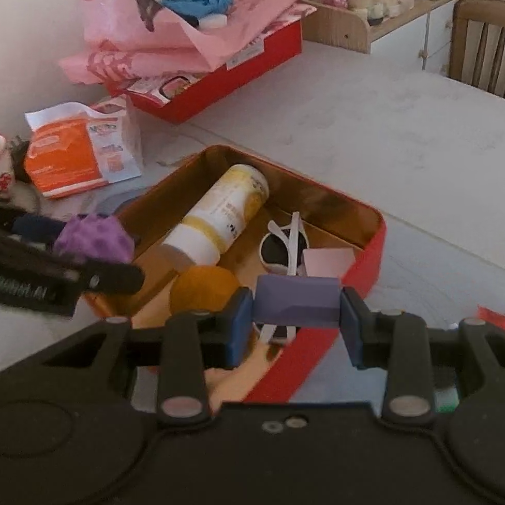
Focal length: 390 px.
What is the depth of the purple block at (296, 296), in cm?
15.6
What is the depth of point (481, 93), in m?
0.519
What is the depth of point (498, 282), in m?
0.298
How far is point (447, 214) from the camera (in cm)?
35.7
